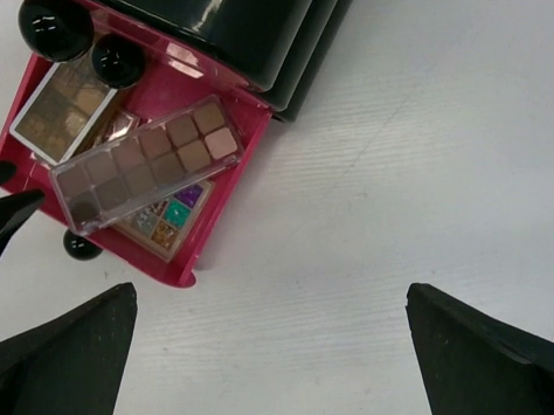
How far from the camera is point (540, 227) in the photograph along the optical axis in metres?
0.33

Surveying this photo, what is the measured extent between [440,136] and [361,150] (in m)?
0.06

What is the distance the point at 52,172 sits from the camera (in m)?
0.31

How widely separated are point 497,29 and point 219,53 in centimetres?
24.1

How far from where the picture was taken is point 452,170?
332mm

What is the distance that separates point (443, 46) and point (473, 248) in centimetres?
14.6

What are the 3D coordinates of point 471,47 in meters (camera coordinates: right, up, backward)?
(0.137, 0.113, -0.327)

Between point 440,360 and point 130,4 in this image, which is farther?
point 130,4

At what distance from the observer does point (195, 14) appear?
0.17 metres

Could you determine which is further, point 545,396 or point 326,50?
point 326,50

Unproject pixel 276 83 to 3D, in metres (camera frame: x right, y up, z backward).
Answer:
(0.000, 0.063, -0.236)

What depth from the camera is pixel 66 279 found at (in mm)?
373

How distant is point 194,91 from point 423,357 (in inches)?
10.51

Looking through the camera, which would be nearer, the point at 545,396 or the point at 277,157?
the point at 545,396

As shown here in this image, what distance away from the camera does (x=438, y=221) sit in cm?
33.5

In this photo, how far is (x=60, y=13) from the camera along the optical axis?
0.20 m

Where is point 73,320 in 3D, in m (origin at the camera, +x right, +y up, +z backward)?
(-0.049, -0.027, -0.108)

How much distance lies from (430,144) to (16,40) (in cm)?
33.2

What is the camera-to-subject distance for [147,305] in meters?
0.37

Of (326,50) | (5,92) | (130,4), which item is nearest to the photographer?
(130,4)

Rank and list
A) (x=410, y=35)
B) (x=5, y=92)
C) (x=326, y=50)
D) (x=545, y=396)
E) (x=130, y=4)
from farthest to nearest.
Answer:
(x=5, y=92) → (x=410, y=35) → (x=326, y=50) → (x=130, y=4) → (x=545, y=396)

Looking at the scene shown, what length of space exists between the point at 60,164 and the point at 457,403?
0.960 ft

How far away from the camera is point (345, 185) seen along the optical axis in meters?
0.34
